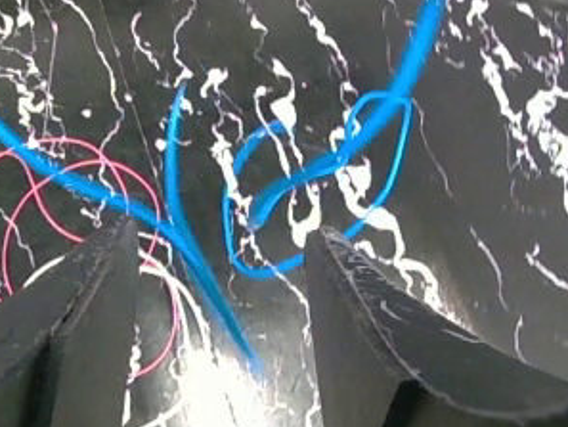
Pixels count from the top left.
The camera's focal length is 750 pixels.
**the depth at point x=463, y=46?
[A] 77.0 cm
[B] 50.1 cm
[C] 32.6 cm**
[B] 50.1 cm

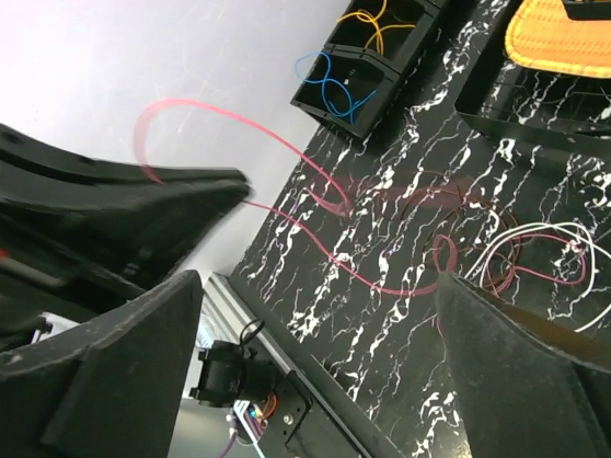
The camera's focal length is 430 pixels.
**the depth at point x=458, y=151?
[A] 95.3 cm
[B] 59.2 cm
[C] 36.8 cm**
[B] 59.2 cm

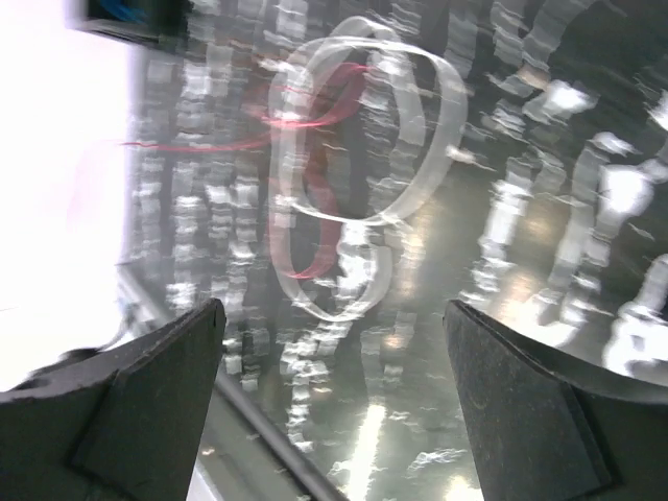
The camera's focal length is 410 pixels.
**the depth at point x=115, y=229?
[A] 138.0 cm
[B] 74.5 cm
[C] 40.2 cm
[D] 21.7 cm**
[B] 74.5 cm

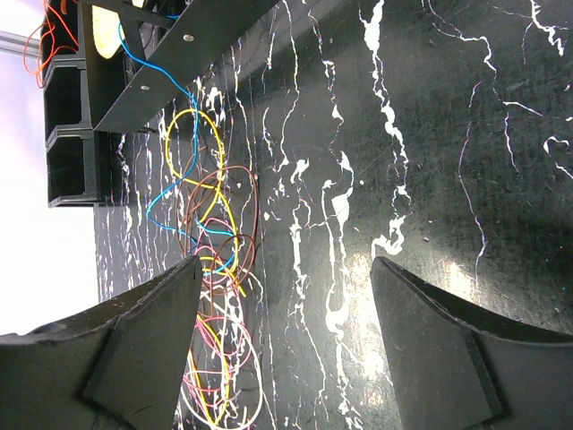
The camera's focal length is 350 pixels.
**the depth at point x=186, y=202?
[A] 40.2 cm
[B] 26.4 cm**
[A] 40.2 cm

